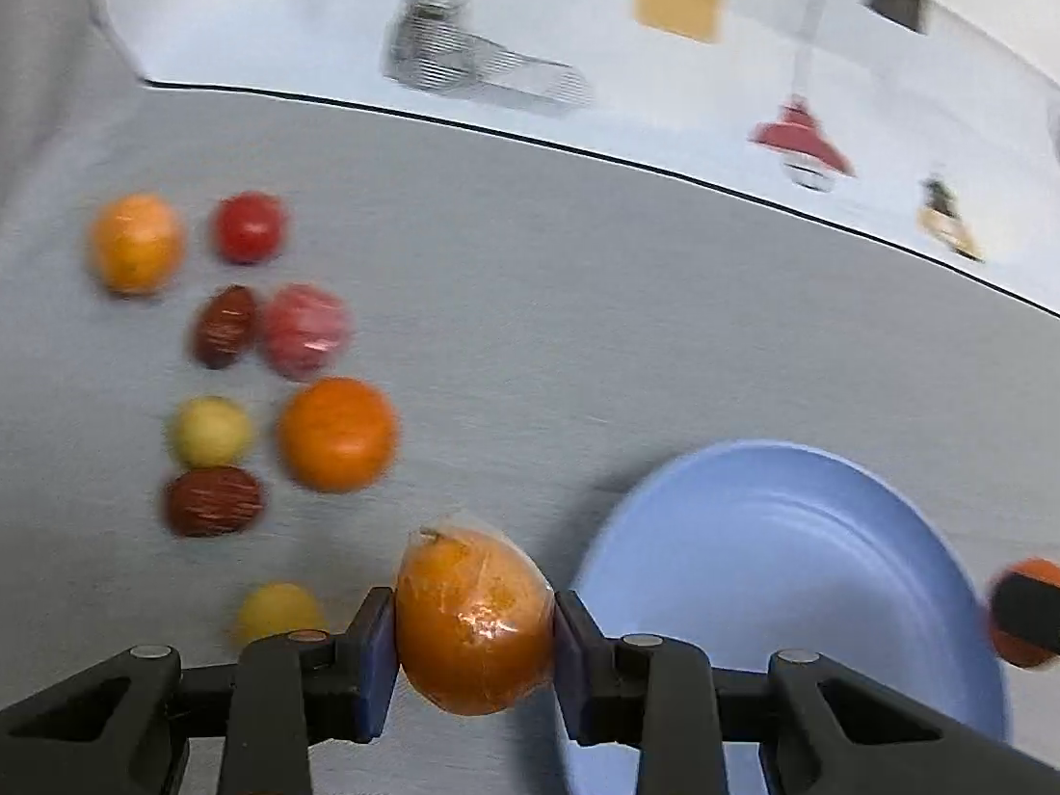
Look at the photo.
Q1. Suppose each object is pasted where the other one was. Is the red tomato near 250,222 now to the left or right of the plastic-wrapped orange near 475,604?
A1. Right

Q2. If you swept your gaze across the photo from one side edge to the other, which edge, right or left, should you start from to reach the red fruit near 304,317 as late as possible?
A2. Right

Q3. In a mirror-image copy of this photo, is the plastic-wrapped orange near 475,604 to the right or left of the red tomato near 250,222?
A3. Left

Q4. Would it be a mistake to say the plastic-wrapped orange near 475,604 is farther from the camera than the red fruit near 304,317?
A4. Yes

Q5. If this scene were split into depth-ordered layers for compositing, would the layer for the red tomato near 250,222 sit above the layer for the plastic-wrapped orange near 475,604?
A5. No

